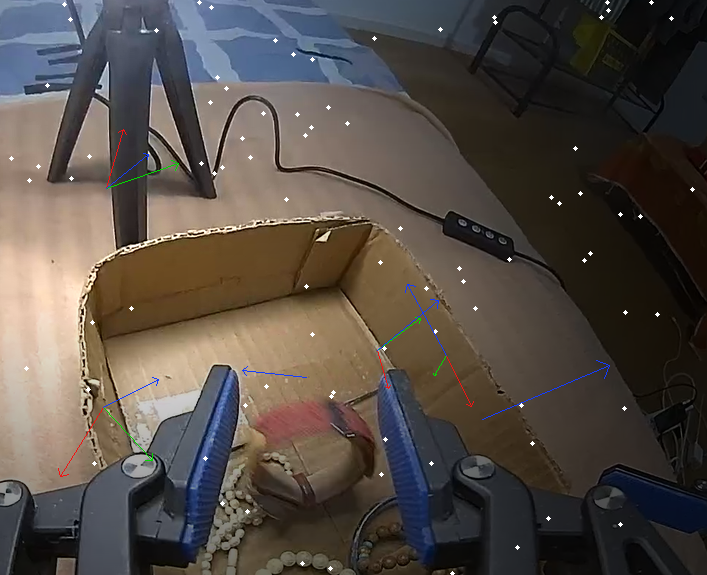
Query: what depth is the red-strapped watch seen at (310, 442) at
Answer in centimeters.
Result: 16.8 cm
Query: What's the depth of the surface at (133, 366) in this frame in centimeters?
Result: 20.9 cm
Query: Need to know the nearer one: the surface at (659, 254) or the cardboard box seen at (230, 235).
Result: The cardboard box seen at (230, 235)
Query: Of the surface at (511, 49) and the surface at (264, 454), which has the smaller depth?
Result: The surface at (264, 454)
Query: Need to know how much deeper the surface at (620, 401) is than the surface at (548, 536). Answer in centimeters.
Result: 28.1 cm
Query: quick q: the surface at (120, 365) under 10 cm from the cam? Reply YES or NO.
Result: NO
